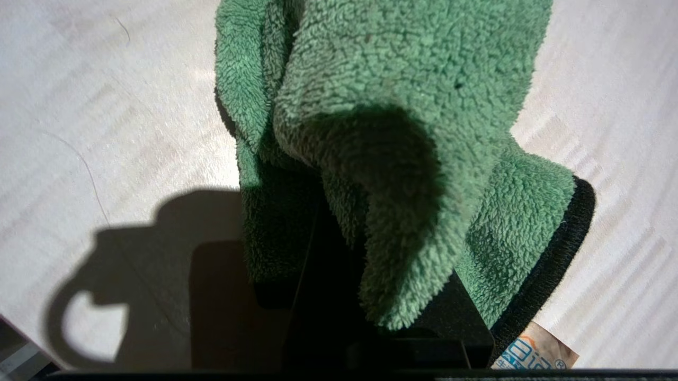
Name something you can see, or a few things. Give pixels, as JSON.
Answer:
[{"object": "cloth", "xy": [381, 159]}]

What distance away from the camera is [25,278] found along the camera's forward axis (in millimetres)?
114

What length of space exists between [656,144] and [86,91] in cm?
24.7

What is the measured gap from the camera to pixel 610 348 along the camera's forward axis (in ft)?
0.490

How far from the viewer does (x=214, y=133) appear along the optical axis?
4.65 inches

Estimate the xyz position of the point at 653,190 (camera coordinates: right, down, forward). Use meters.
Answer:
(0.152, -0.001, 0.164)

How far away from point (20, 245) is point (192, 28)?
9.3cm

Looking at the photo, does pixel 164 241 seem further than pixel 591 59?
No

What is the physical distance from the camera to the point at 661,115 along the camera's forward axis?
0.170 metres

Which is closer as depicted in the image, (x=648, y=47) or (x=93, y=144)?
(x=93, y=144)

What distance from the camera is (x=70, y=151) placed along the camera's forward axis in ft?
0.354

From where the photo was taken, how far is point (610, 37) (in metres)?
0.166

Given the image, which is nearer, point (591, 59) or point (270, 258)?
point (270, 258)

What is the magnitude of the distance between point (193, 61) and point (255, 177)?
0.046 m

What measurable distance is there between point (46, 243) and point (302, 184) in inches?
3.45

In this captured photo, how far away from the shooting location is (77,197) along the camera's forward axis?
0.109m

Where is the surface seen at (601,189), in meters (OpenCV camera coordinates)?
(0.121, -0.002, 0.156)

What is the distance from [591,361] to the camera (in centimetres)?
14.8
